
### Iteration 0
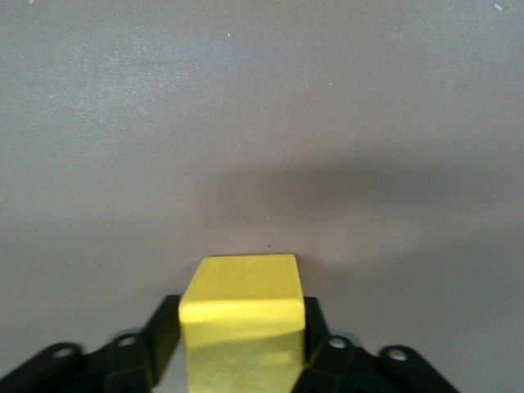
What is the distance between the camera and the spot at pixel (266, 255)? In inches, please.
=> ~6.5 inches.
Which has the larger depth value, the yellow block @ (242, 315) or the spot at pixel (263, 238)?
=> The spot at pixel (263, 238).

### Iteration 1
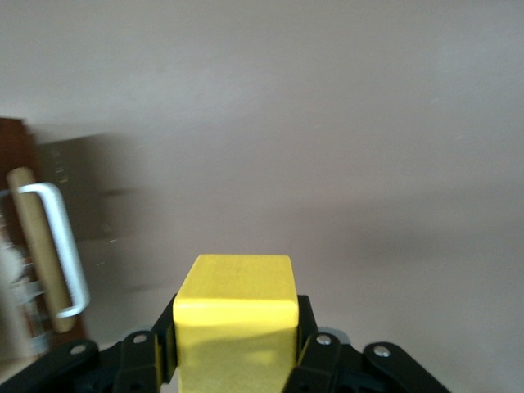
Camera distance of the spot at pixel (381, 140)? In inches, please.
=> ~18.7 inches.

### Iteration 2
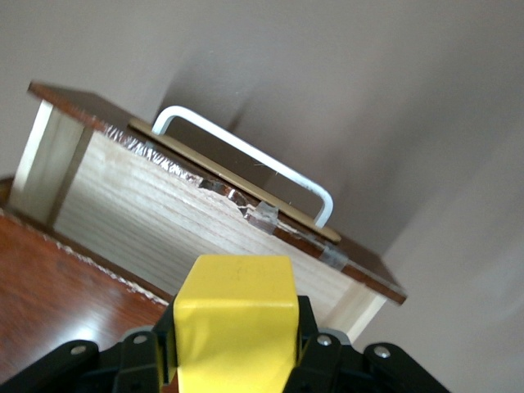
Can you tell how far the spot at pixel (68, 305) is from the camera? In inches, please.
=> ~9.9 inches.
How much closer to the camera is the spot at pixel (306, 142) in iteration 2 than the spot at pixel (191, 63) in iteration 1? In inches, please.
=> 2.5 inches.

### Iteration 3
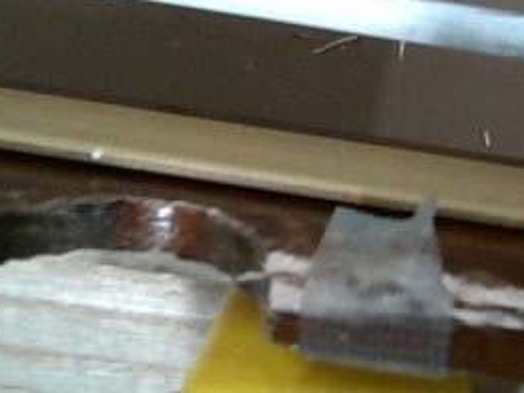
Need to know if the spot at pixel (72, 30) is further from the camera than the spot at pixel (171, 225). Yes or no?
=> Yes.
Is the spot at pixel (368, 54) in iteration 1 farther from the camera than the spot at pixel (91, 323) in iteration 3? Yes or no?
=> Yes.
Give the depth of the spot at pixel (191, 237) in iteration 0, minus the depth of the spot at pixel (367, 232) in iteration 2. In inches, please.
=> -10.3 inches.
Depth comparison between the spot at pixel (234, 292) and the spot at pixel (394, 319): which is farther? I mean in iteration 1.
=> The spot at pixel (394, 319).
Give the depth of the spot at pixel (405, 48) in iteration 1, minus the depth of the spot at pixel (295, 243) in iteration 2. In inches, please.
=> 8.3 inches.
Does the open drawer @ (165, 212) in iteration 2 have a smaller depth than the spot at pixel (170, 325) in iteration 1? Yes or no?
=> No.
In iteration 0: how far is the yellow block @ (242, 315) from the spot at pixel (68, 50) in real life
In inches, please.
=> ~5.8 inches.
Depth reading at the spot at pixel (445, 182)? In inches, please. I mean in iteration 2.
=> ~15.9 inches.
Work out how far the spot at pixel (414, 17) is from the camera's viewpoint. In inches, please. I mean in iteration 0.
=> ~5.6 inches.
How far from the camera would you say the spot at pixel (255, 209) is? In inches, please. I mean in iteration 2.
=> ~9.6 inches.
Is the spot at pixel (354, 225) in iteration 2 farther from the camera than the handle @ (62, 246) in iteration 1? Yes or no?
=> Yes.
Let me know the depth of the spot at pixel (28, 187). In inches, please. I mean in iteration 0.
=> ~6.4 inches.
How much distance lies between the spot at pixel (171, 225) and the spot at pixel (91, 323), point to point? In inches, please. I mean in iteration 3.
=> ~3.1 inches.
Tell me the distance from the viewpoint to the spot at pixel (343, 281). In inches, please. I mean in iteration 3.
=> ~4.1 inches.
